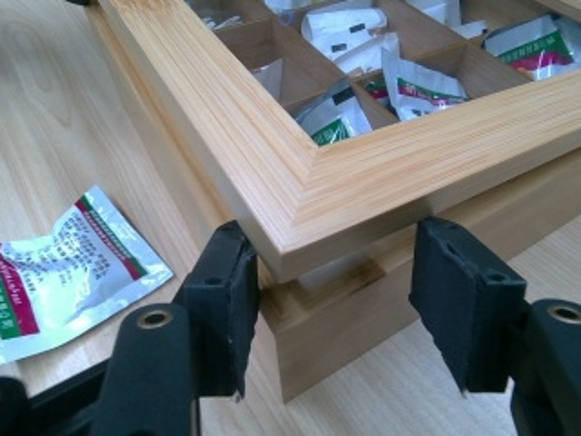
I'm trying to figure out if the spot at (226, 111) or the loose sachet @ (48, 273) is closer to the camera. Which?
The spot at (226, 111).
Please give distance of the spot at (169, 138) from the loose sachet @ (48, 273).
10.6 cm.
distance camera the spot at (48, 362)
17.3 cm.
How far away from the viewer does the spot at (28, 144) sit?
25.7 cm.
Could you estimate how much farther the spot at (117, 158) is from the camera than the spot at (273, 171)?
15.8 cm.
